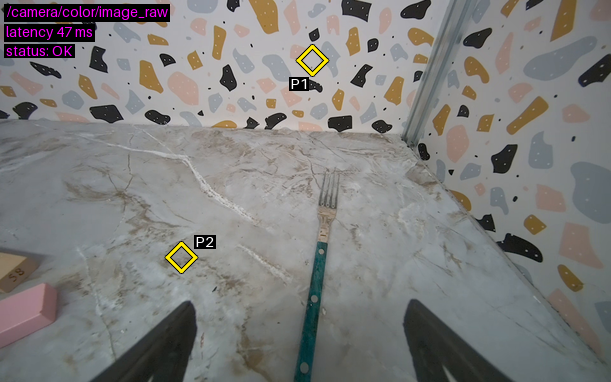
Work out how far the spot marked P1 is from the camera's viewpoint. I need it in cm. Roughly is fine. 42 centimeters
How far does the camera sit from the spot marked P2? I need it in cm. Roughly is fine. 22 centimeters
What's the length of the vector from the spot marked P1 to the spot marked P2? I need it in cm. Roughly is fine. 39 centimeters
